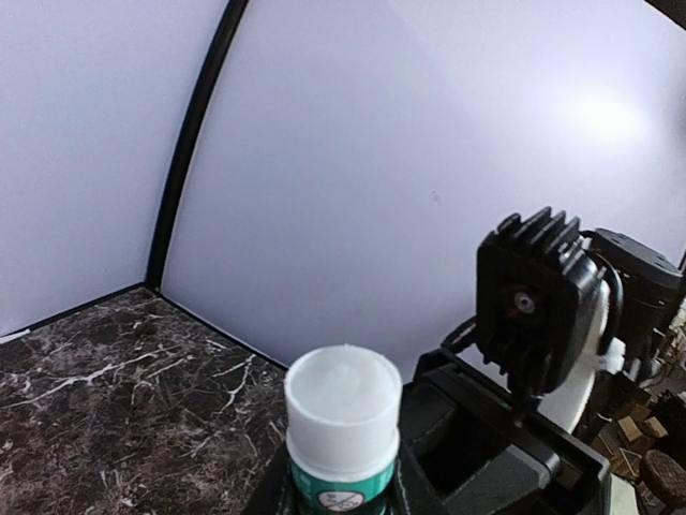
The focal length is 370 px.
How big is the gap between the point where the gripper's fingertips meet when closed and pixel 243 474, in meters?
0.410

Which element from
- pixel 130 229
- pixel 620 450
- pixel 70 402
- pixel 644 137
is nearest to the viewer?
pixel 70 402

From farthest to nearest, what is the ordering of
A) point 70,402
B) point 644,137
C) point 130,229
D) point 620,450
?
point 620,450 > point 130,229 > point 644,137 > point 70,402

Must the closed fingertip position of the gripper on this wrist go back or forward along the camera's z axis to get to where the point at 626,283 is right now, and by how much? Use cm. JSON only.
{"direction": "forward", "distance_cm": 4.4}

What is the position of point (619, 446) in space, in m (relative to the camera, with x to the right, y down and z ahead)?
(2.283, 1.504, 2.060)

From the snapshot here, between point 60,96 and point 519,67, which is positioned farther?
point 519,67

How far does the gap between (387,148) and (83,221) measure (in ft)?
1.798

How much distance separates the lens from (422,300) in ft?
2.113

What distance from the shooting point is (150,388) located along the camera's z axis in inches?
18.99

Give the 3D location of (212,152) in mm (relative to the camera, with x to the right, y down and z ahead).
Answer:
(-248, -216, 703)

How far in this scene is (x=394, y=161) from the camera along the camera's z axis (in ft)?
2.000

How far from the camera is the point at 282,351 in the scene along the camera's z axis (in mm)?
744

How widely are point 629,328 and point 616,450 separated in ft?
10.260

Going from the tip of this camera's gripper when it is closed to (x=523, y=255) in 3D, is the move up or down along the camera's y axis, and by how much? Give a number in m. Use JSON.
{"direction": "up", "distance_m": 0.055}

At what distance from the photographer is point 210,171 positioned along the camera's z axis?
2.338ft

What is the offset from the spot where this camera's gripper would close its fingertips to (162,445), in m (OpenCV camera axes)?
(-0.048, -0.004, -0.010)

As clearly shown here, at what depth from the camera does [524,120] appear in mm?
533

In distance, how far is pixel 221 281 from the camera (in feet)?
2.474

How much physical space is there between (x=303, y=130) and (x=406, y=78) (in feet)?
0.679

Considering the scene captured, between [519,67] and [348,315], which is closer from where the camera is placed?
[519,67]

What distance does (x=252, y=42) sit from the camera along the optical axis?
2.081 ft

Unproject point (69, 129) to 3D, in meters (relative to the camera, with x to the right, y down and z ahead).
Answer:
(-0.400, -0.195, 0.432)

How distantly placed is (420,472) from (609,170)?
66.2cm

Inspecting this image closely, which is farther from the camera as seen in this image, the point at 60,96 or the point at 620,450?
the point at 620,450

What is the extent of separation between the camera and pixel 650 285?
0.129 metres

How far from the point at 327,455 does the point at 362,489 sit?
0.013m

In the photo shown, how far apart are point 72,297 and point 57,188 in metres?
0.222
